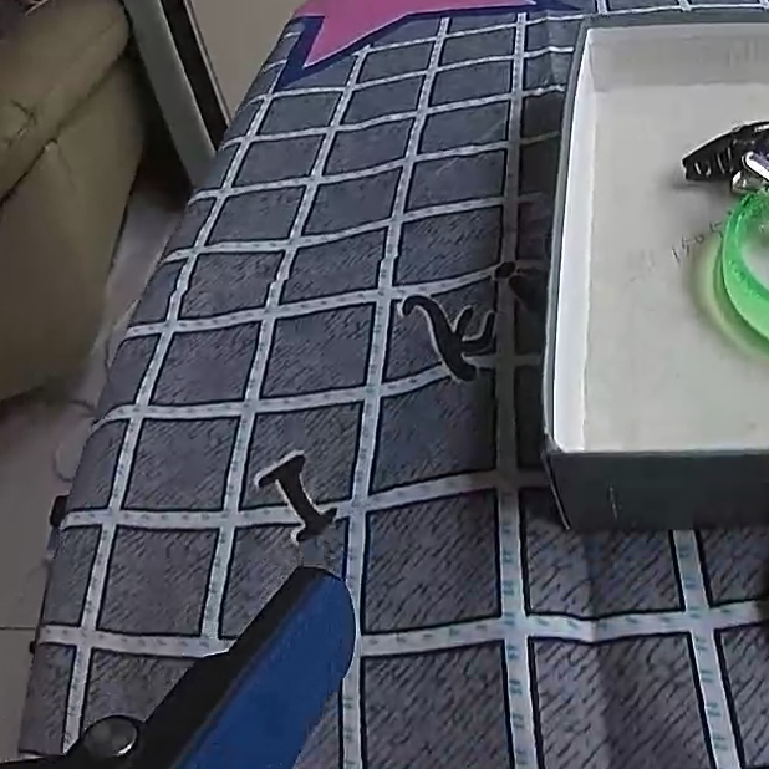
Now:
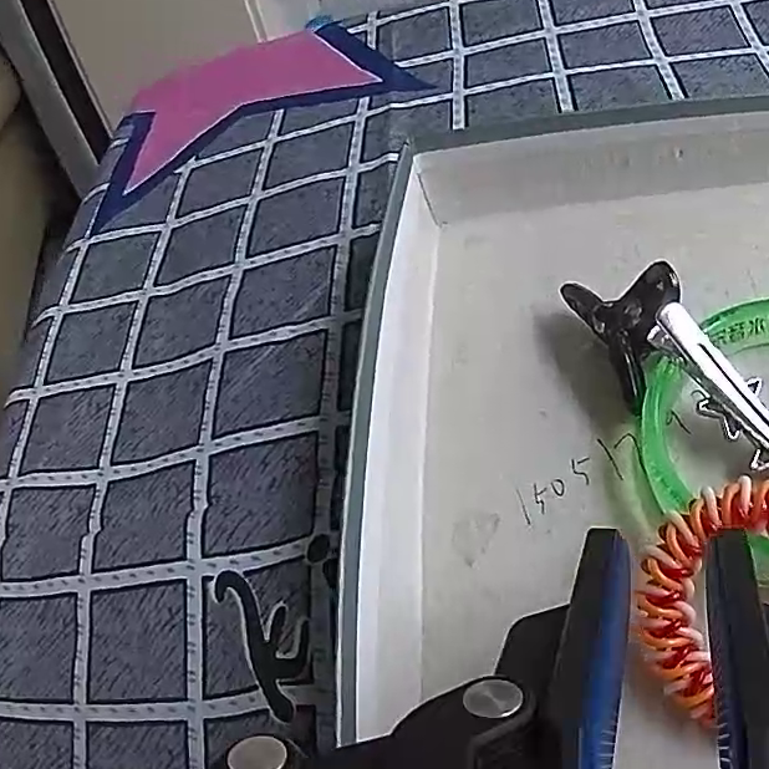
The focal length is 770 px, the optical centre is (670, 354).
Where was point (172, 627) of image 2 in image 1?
[358, 336]
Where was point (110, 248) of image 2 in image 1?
[293, 101]
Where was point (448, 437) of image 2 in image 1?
[611, 210]
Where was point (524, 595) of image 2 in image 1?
[672, 301]
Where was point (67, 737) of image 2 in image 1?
[231, 427]
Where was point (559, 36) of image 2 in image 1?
out of view
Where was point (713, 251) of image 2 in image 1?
out of view
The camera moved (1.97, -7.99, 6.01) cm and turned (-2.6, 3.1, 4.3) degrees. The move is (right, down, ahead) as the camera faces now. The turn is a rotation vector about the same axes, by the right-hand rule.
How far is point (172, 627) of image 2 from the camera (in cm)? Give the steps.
Same point in image 1: (358, 336)
Lens distortion: too large to triangulate
Depth ≈ 16.2 cm
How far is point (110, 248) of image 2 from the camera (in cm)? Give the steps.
Same point in image 1: (293, 101)
Lens distortion: too large to triangulate
Depth ≈ 25.2 cm
